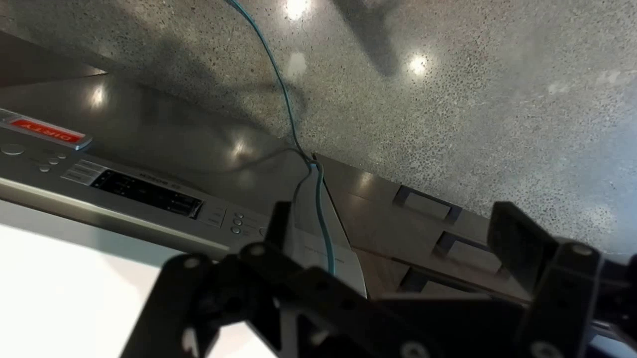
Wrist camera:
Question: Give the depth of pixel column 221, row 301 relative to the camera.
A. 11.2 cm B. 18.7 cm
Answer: A

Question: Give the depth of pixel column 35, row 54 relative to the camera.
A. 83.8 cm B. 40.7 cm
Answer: A

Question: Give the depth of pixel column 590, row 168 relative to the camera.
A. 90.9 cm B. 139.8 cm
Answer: B

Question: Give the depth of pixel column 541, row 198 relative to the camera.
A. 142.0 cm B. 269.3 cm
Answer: A

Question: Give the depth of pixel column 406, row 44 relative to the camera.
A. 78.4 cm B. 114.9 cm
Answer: B

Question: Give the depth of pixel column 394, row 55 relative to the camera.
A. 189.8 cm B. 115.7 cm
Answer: B

